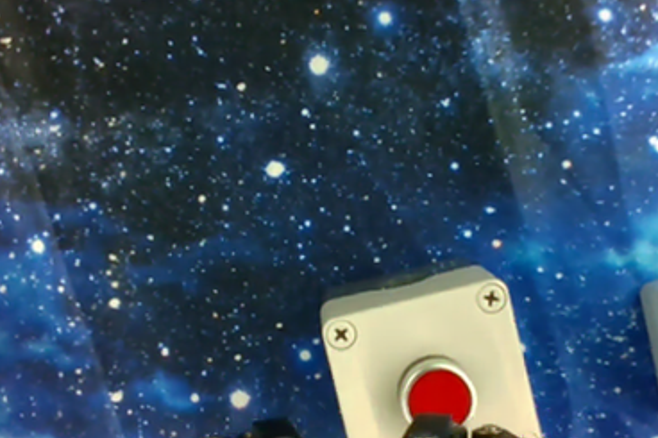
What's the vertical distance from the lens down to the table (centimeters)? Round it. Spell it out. thirty-nine centimetres
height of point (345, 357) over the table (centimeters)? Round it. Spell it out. eight centimetres
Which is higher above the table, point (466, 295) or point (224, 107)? point (466, 295)
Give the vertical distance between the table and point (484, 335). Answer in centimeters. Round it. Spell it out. eight centimetres
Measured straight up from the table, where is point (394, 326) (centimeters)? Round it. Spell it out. eight centimetres
